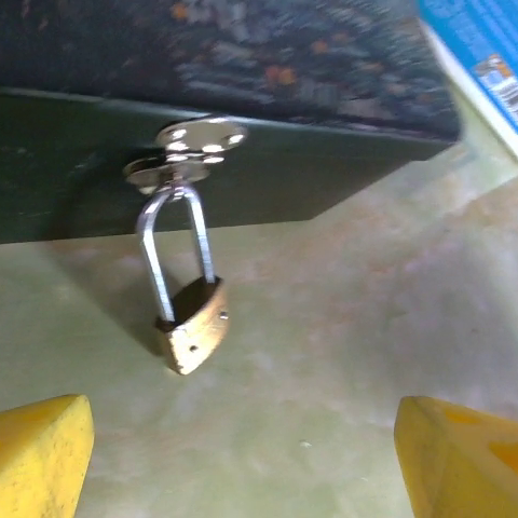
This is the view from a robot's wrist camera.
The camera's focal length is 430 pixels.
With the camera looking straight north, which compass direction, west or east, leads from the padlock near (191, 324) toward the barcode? East
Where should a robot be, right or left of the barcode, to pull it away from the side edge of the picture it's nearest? Left
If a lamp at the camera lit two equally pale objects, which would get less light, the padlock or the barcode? The barcode
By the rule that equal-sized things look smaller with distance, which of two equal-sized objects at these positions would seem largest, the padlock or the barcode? The padlock
